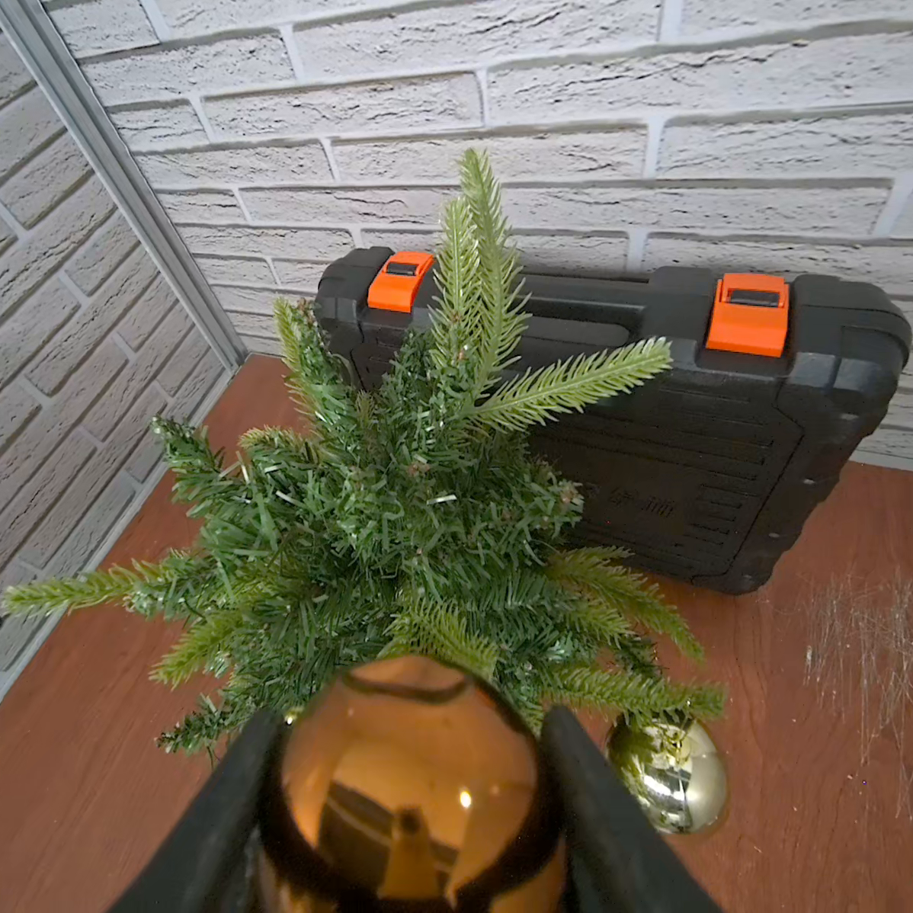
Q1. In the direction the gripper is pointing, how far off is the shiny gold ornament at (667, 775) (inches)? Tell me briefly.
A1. Around 3.5in to go.

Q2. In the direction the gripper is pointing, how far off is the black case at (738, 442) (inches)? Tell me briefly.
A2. Around 8.8in to go.

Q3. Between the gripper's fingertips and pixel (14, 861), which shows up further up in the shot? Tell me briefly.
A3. In the shot, the gripper's fingertips appear further up.

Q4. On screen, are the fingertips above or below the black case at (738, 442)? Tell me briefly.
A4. In the shot, the fingertips are below the black case at (738, 442).

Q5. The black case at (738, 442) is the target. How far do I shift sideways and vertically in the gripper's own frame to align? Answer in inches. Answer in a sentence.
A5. Move the gripper 7.8in right and 2.0in down.

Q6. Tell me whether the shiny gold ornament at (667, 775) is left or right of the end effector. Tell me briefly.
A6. Right, that's it.

